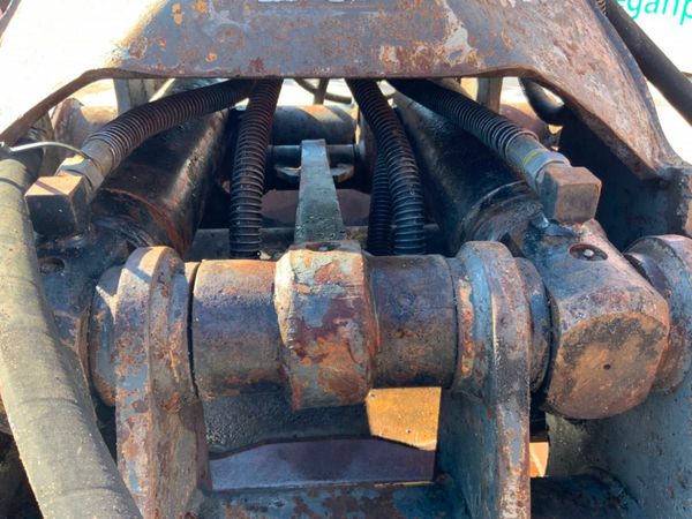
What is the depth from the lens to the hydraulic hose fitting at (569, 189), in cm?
56.1
